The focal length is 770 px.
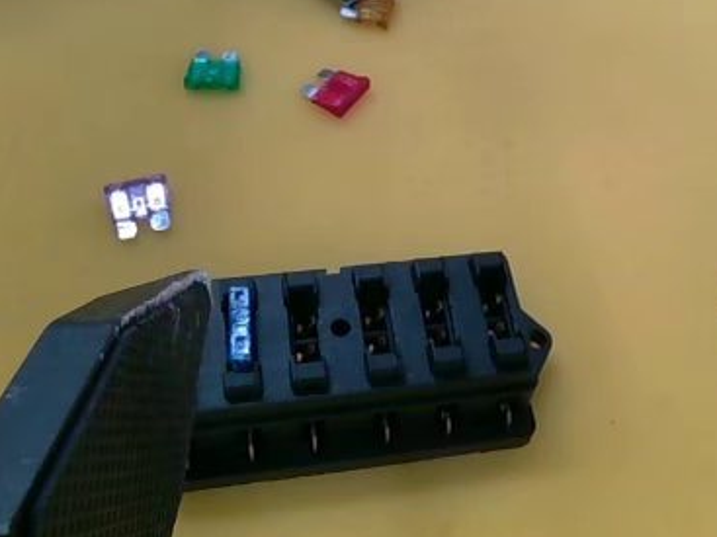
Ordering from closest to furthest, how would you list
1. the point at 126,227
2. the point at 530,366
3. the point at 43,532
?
the point at 43,532, the point at 530,366, the point at 126,227

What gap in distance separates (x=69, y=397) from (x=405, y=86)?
217 millimetres

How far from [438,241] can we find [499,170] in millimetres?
36

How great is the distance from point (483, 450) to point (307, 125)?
0.401 ft

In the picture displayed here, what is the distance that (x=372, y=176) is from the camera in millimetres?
246

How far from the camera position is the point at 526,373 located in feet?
0.59

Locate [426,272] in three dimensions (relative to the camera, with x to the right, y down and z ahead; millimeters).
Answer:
(17, 1, 189)

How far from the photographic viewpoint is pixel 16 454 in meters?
0.06

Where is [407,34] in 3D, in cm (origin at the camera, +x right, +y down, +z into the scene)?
(1.8, -8.8, 28.1)

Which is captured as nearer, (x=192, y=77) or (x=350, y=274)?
(x=350, y=274)

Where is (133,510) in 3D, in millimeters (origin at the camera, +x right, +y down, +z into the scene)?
(-22, 24, 77)

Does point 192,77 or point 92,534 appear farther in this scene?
point 192,77

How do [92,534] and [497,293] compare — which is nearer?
[92,534]

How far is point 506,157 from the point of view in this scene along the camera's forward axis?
0.25 metres

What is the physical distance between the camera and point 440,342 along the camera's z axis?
186 millimetres

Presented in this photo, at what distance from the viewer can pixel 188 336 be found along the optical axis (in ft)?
0.32

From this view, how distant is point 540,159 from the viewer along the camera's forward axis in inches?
9.97

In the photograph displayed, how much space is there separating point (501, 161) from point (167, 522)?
190mm

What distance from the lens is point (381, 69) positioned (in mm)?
271

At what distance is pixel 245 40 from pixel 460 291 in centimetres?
13.9

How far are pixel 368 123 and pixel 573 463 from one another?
127mm

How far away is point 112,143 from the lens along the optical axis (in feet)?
0.81

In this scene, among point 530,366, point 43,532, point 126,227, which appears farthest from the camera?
point 126,227
